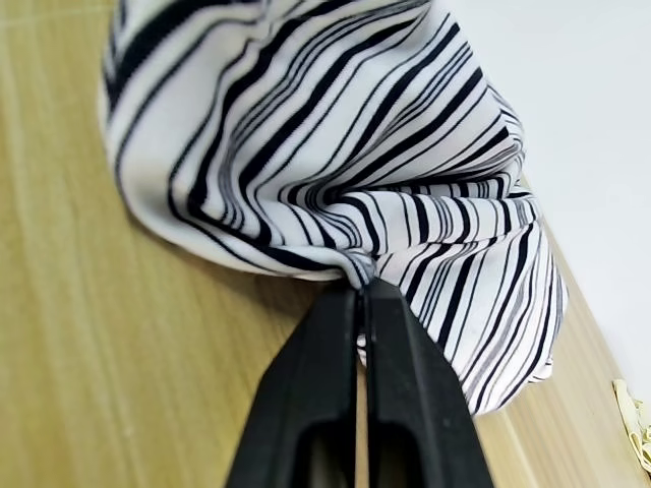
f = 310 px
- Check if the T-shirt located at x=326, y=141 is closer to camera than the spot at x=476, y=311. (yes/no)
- yes
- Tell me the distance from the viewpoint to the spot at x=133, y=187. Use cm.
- Somewhere near 8.4 centimeters.
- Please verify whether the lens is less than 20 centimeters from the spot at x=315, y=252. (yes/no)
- yes
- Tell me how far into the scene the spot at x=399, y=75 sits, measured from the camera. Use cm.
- The camera is 9.9 centimeters from the spot at x=399, y=75.
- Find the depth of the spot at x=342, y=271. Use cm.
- About 8.5 centimeters from the camera.
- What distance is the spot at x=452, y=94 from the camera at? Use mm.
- The camera is 105 millimeters from the spot at x=452, y=94.
